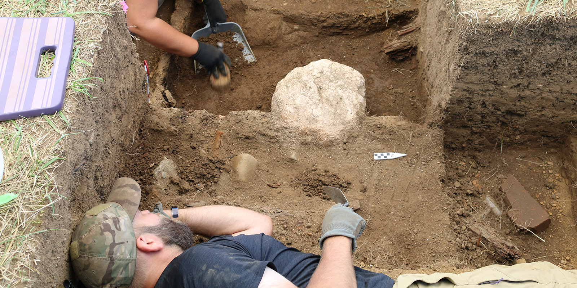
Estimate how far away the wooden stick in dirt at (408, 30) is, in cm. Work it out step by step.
Edges: (397, 34), (416, 25)
Actual size: about 20.7 cm
Size in the image = sqrt((416 - 397)^2 + (34 - 25)^2) = 21 px
Focal length: about 370 px
Distance from the camera = focal length * actual size / size in the image = 370 * 20.7 / 21 = 364.7 cm
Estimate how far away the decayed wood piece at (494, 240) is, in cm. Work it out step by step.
Edges: (472, 222), (517, 258)
Actual size: about 39.8 cm
Size in the image = sqrt((517 - 472)^2 + (258 - 222)^2) = 58 px
Distance from the camera = focal length * actual size / size in the image = 370 * 39.8 / 58 = 253.9 cm
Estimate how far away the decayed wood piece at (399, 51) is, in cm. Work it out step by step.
Edges: (385, 54), (415, 42)
Actual size: about 30.7 cm
Size in the image = sqrt((415 - 385)^2 + (54 - 42)^2) = 32 px
Distance from the camera = focal length * actual size / size in the image = 370 * 30.7 / 32 = 355.0 cm
